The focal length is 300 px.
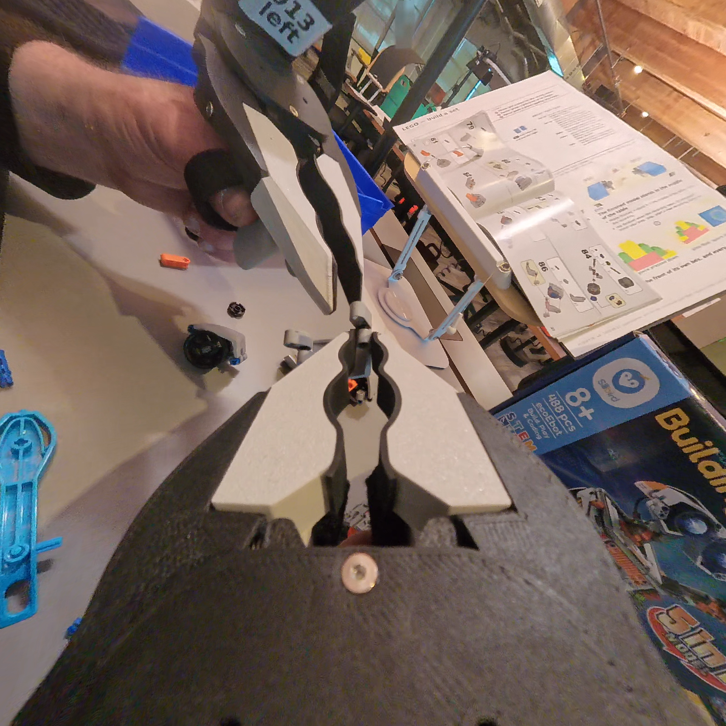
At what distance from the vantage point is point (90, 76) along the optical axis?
6.94 inches

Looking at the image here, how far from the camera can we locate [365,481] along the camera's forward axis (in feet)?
0.932

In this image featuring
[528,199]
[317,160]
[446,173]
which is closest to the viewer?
[317,160]

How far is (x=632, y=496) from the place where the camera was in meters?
0.274

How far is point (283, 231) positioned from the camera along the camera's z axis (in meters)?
0.141

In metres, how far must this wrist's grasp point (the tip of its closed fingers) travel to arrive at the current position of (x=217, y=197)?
0.102

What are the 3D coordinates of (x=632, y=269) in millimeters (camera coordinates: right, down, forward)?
(299, -103, 338)

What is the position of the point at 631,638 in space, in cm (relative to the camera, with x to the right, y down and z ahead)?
(4.1, 4.2, 4.6)

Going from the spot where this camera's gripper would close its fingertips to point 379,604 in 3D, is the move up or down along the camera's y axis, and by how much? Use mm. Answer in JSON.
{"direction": "down", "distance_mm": 51}

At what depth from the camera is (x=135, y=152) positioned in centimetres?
17.8

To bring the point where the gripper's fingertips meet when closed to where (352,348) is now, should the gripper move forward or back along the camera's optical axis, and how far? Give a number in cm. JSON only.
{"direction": "back", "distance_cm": 3.2}

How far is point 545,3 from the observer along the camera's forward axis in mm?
4181

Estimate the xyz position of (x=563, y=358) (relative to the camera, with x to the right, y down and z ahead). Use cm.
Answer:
(91.3, -2.2, 138.9)

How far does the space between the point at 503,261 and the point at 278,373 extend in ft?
0.900

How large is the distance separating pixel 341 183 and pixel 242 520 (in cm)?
19.0

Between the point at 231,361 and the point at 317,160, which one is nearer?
the point at 317,160

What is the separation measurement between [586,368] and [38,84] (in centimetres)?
45.7

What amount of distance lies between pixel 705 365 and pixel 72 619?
57.11 inches

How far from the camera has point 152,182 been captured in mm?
195

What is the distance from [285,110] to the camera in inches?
6.34

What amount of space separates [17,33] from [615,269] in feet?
1.682

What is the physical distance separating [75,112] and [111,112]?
0.031 m

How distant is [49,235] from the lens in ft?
0.779

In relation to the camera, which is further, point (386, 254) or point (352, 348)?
point (386, 254)

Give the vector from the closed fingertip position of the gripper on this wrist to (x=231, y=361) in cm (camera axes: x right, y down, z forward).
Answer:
(-10.6, 1.3, 9.3)

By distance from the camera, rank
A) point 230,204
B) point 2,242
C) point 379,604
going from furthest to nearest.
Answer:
point 2,242, point 230,204, point 379,604

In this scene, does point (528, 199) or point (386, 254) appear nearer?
point (528, 199)
